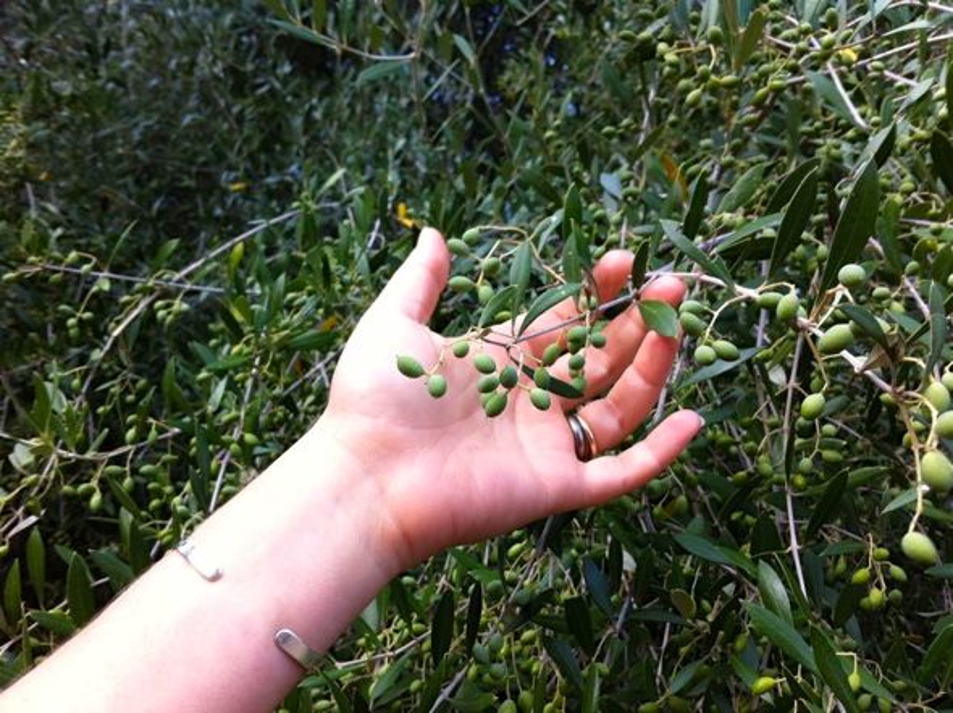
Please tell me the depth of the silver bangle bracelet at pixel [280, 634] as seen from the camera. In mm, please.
About 434 millimeters
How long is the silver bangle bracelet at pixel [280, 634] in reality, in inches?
About 2.5 inches
